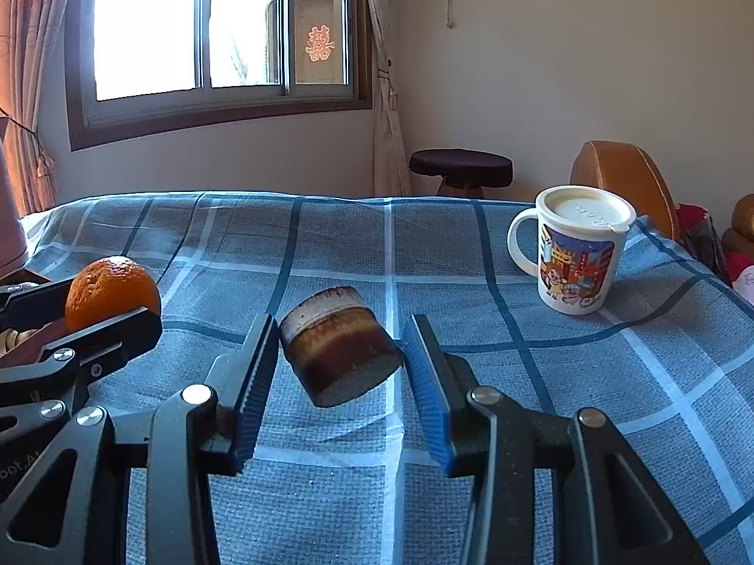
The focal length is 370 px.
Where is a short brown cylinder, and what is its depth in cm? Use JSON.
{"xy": [338, 349], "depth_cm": 10.4}
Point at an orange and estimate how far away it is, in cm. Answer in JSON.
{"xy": [111, 287], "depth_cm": 12.8}
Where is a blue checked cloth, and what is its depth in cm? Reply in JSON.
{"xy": [341, 502], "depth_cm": 14.3}
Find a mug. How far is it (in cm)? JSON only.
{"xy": [582, 224], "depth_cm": 25.1}
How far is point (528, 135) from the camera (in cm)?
205.6
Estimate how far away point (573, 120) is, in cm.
185.0
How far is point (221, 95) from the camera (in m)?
1.501
